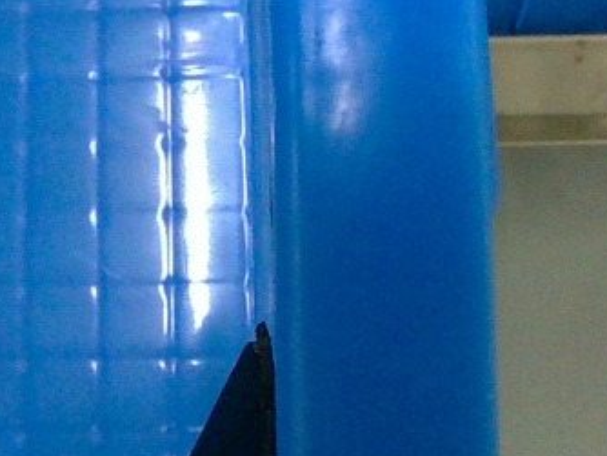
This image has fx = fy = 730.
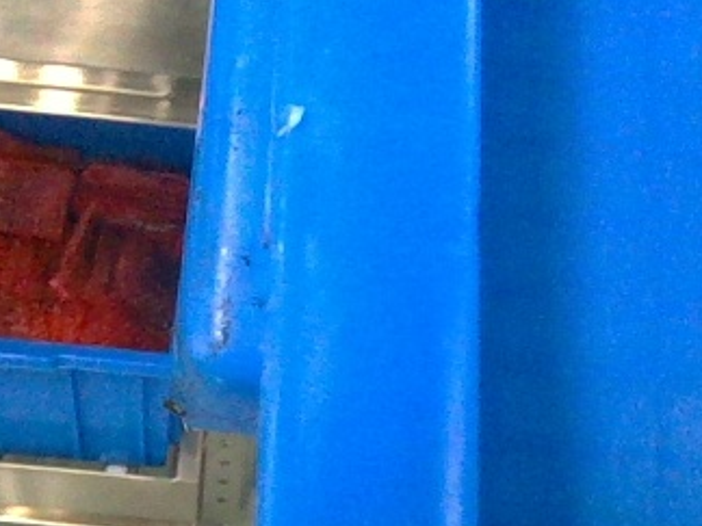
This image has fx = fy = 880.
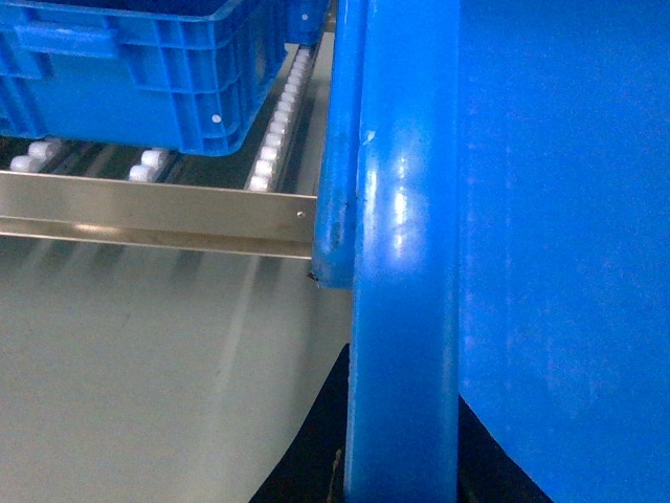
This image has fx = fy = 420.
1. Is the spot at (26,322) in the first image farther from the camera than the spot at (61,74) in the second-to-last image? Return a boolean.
False
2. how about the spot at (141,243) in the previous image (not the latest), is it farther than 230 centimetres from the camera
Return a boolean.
False
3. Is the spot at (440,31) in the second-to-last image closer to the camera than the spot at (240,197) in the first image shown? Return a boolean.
True
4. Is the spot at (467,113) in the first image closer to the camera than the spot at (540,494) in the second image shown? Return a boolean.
True
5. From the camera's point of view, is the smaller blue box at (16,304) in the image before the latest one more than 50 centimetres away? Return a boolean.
True
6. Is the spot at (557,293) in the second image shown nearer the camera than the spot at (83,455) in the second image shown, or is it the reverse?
The spot at (557,293) in the second image shown
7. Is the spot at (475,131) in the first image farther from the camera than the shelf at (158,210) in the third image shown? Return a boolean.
False
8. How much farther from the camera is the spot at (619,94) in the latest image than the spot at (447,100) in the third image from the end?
18.2 centimetres
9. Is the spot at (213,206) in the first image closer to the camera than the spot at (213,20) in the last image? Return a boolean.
True
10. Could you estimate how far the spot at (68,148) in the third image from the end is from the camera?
21.1 centimetres
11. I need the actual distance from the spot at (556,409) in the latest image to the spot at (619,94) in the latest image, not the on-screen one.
18.3 centimetres
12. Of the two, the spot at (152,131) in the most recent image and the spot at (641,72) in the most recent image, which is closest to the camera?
The spot at (641,72) in the most recent image
